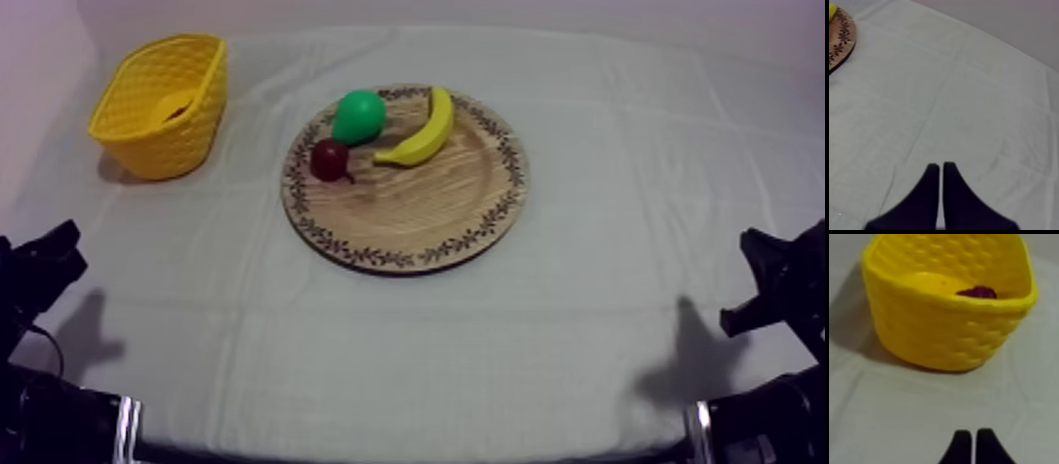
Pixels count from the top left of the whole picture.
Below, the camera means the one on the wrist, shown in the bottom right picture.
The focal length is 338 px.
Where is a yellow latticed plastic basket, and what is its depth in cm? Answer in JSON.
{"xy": [935, 326], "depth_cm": 33.3}
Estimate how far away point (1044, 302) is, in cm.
55.7
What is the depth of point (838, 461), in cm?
28.7
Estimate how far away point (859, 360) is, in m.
0.384
